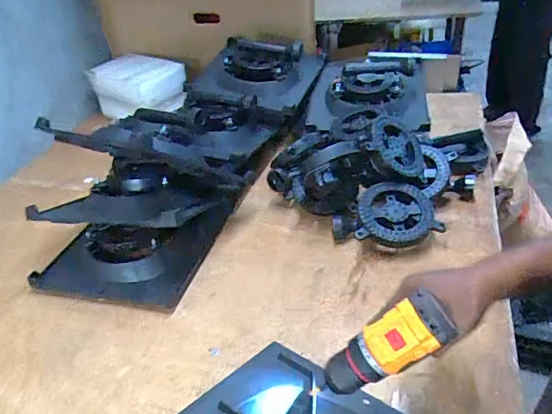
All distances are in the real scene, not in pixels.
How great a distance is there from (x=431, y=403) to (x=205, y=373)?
31.5 cm

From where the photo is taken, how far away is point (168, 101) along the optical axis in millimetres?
1342

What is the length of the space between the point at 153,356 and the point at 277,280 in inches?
9.48

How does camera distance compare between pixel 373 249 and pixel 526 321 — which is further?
pixel 373 249

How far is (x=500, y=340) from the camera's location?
0.648m

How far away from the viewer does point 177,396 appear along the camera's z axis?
0.641m

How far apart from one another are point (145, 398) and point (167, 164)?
40.0 centimetres

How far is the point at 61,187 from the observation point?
1.138m

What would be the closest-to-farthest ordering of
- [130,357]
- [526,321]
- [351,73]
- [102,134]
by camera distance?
[526,321] → [130,357] → [102,134] → [351,73]

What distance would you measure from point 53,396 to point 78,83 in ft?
3.154

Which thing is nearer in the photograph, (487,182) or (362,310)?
(362,310)

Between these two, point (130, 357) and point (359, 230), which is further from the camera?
point (359, 230)

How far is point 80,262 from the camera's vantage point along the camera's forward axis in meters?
0.842

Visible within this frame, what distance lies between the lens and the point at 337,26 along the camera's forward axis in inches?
92.65

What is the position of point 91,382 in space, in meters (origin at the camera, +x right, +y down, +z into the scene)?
(-0.276, 0.262, 0.676)

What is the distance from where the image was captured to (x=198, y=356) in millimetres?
691

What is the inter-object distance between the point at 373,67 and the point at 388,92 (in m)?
0.100

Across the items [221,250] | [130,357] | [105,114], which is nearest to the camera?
[130,357]

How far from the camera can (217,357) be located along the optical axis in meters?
0.686

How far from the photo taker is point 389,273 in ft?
2.575

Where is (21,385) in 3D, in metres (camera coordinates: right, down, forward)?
(-0.380, 0.267, 0.676)

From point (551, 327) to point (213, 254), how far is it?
56.2 centimetres

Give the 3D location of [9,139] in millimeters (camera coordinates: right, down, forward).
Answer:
(-669, -169, 1136)
